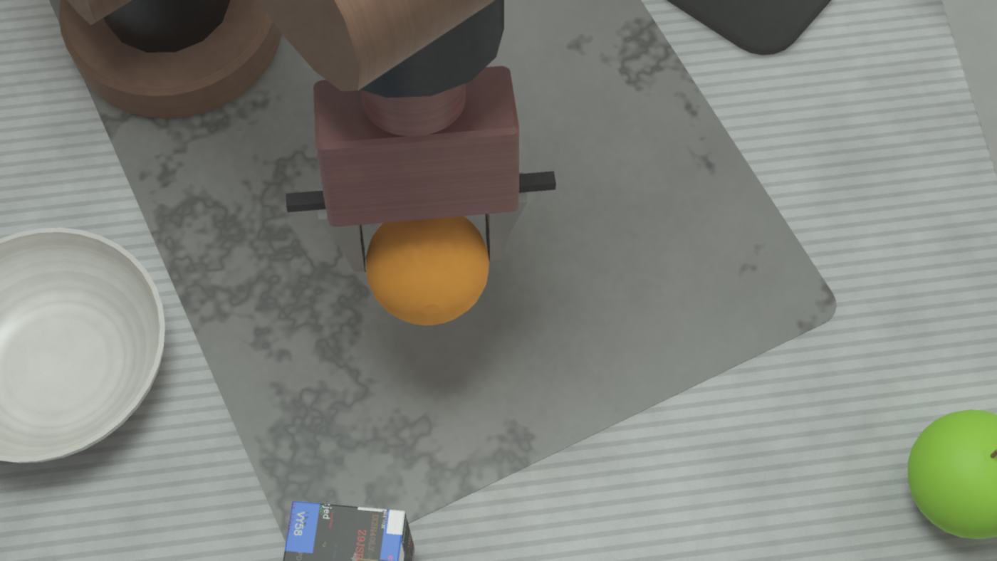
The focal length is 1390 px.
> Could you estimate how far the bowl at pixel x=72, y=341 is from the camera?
84.1 cm
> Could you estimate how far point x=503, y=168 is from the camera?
65.4 cm
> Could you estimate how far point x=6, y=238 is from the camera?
82.9 cm
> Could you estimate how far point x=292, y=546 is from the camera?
71.0 cm
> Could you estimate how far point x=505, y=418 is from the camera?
82.2 cm
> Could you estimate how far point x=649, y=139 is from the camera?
90.0 cm
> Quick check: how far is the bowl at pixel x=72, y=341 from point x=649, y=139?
38.2 cm
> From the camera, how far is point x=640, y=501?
80.1 cm
